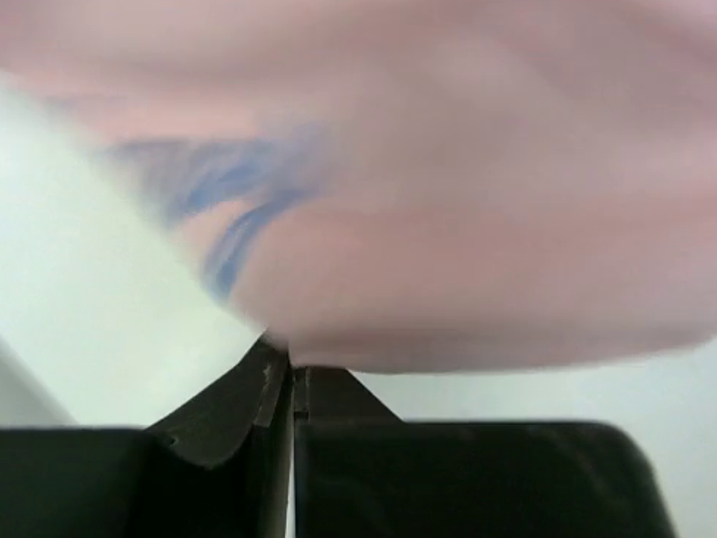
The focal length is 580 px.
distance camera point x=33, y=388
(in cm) 37.6
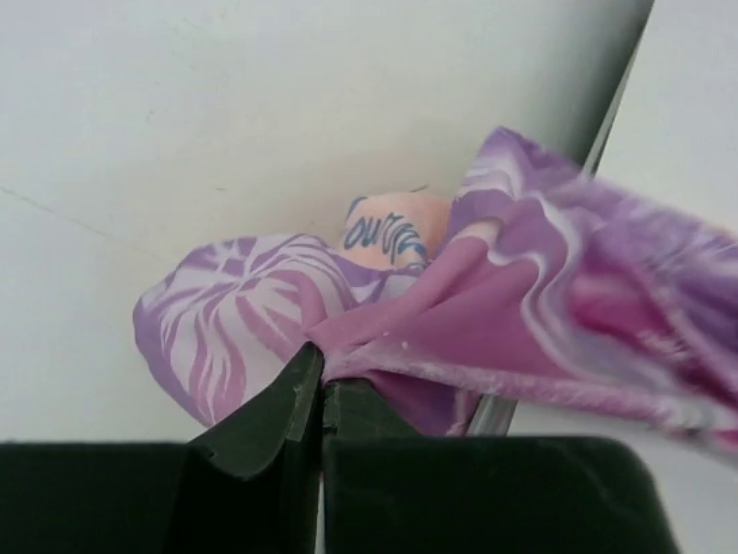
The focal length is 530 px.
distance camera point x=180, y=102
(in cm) 27.4
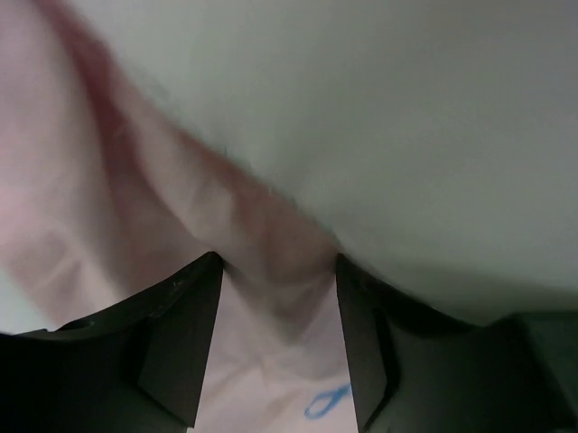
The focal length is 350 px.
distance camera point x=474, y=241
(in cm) 12.6
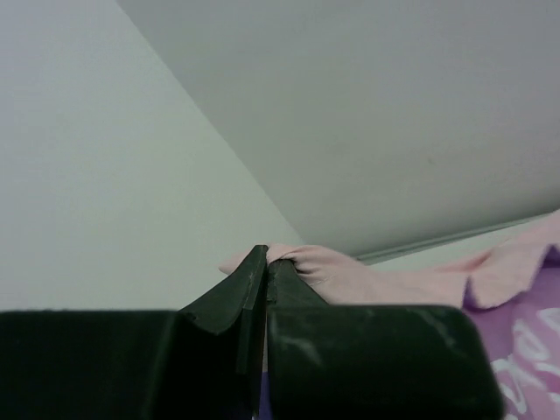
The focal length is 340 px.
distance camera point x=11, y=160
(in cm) 38.3
